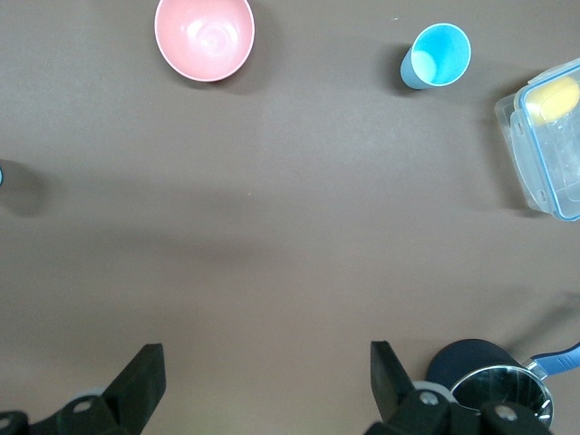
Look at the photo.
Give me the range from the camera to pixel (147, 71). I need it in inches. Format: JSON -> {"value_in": 20.9}
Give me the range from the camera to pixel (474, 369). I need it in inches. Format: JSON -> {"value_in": 21.0}
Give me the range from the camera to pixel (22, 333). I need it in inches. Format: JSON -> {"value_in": 24.2}
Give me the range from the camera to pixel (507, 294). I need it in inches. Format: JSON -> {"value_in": 23.4}
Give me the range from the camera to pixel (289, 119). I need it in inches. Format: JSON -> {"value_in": 21.4}
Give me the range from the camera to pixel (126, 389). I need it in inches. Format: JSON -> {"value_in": 4.5}
